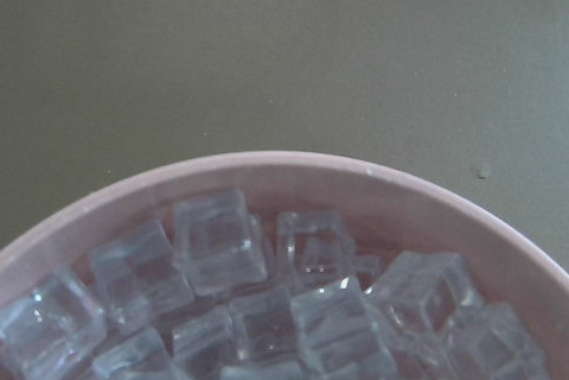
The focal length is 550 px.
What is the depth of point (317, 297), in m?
0.163
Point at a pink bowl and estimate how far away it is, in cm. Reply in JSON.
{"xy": [394, 210], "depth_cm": 15.1}
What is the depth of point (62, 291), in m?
0.152
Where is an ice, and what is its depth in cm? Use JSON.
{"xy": [51, 327], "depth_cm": 14.9}
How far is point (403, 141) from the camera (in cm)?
23.9
